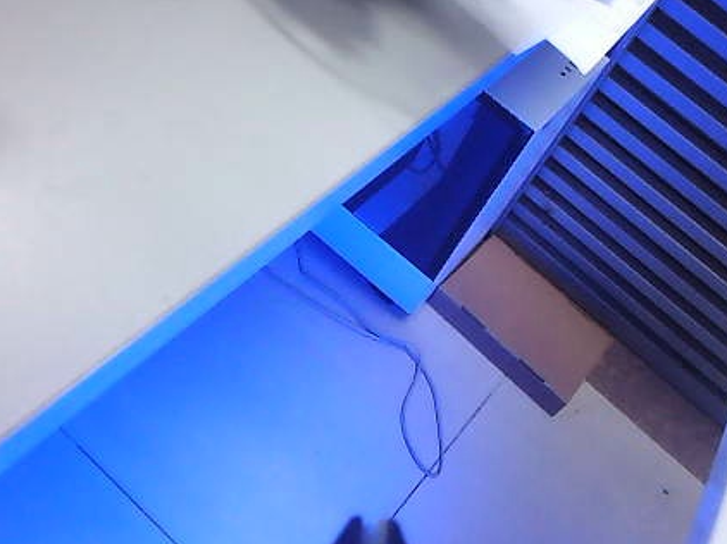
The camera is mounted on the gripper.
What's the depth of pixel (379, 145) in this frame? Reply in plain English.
The camera sees pixel (379, 145) at a depth of 37.8 cm.
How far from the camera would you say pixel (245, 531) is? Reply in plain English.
The scene depth at pixel (245, 531) is 96.8 cm.
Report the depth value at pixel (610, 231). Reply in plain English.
From where the picture was taken, pixel (610, 231) is about 116.0 cm away.
